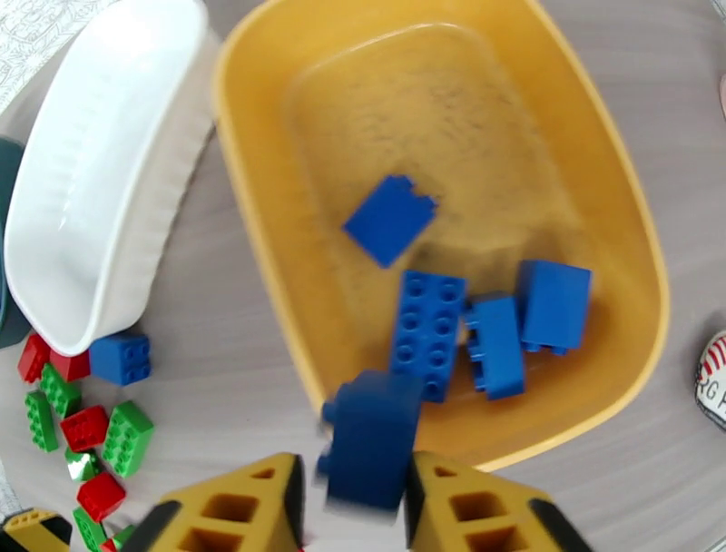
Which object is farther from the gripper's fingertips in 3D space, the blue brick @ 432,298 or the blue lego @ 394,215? blue lego
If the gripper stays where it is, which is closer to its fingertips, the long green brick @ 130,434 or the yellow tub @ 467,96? yellow tub
